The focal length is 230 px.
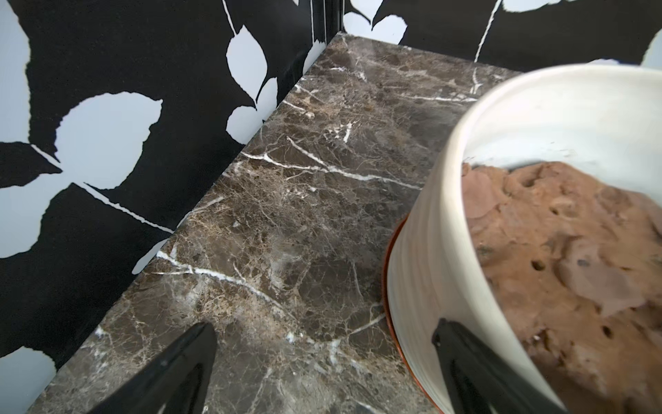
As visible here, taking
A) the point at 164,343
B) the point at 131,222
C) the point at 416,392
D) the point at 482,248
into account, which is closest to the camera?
the point at 482,248

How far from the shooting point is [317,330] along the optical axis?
0.752ft

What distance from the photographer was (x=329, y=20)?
0.50m

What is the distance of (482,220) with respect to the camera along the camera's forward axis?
0.16 m

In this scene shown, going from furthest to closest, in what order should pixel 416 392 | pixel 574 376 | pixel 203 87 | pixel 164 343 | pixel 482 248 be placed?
pixel 203 87 → pixel 164 343 → pixel 416 392 → pixel 482 248 → pixel 574 376

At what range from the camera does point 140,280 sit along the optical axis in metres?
0.26

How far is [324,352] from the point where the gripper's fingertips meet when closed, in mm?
151

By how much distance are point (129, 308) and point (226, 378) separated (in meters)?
0.13

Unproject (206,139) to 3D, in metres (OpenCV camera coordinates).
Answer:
(-0.167, -0.081, 0.327)

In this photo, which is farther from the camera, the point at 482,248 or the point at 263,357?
the point at 263,357

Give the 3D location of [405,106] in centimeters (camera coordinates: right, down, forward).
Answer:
(13.1, -14.4, 37.9)

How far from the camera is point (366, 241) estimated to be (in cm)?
27.1

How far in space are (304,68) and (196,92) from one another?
0.27m

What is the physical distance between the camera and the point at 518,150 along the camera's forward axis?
0.18 meters

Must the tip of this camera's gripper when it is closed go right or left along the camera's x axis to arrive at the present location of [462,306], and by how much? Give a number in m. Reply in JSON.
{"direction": "right", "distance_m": 0.048}

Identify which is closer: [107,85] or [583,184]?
[583,184]

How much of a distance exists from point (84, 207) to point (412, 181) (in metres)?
0.36

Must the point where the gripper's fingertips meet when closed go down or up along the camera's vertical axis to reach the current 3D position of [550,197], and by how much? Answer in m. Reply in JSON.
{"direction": "up", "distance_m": 0.052}

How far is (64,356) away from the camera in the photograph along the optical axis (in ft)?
0.77

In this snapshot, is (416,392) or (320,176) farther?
(320,176)

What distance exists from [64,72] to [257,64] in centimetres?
23.5

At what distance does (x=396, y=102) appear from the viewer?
385 millimetres

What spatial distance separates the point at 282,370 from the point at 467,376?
7.28 inches

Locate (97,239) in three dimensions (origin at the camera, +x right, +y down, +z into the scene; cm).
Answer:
(-24.1, 3.9, 24.5)

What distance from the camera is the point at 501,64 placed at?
0.44 meters

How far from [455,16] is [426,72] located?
0.357 feet

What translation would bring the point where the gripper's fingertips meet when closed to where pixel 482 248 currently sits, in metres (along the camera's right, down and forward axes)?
(0.101, -0.021, 0.054)
